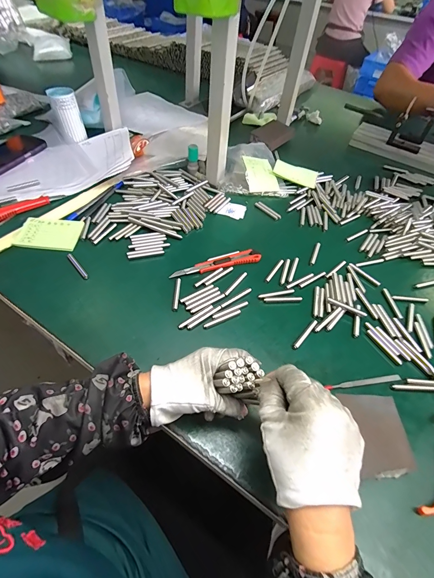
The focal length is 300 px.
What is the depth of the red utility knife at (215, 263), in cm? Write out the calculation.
Edge pixels: (169, 275), (261, 256)
Physical size parallel to the image plane: about 15.3 cm
Size in pixels = sqrt((261 - 169)^2 + (275 - 256)^2) = 94 px
Depth = focal length * physical size / size in pixels = 300 * 15.3 / 94 = 48.8 cm
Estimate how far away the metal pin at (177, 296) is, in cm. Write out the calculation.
Edge pixels: (178, 278), (174, 311)
Physical size parallel to the image plane: about 5.0 cm
Size in pixels = sqrt((178 - 174)^2 + (311 - 278)^2) = 33 px
Depth = focal length * physical size / size in pixels = 300 * 5.0 / 33 = 45.5 cm
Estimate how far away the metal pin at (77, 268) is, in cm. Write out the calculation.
Edge pixels: (67, 254), (87, 279)
Physical size parallel to the image plane: about 5.0 cm
Size in pixels = sqrt((87 - 67)^2 + (279 - 254)^2) = 32 px
Depth = focal length * physical size / size in pixels = 300 * 5.0 / 32 = 46.9 cm
